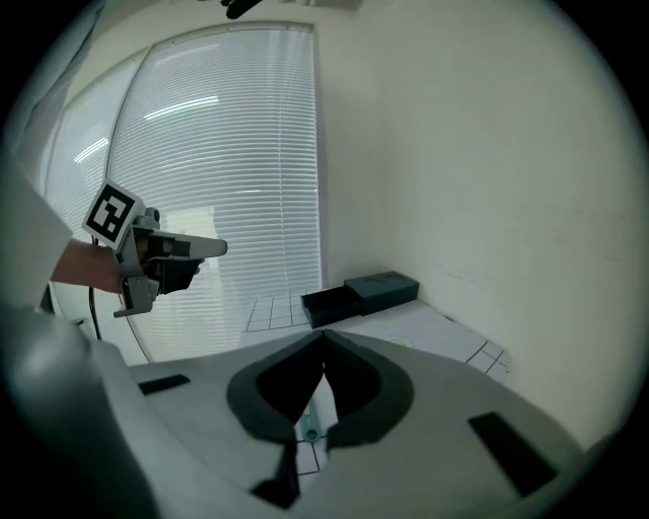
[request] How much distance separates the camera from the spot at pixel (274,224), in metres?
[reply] 0.590
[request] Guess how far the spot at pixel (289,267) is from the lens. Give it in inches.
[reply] 25.2
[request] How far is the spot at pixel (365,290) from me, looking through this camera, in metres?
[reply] 0.467
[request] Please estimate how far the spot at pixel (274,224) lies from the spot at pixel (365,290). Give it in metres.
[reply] 0.425
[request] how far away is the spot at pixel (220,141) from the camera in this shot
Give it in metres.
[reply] 0.452
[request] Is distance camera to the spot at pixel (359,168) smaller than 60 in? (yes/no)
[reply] Yes
